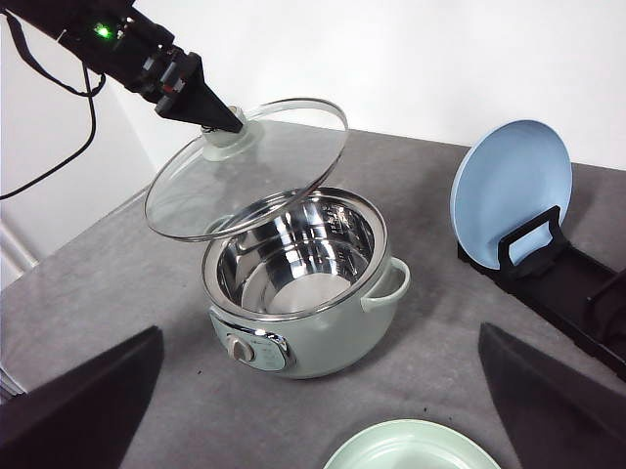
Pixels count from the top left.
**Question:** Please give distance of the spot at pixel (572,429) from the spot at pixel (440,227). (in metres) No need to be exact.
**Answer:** 0.66 m

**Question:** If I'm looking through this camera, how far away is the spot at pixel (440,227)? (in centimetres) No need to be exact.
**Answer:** 72 cm

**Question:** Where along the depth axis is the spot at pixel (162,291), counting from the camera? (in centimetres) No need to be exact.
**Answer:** 73 cm

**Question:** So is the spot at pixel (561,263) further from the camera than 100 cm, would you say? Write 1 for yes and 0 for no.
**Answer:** 0

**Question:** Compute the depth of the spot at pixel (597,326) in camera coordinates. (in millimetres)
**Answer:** 511 mm

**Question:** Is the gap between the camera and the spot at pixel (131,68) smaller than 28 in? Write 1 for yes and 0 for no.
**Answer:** 1

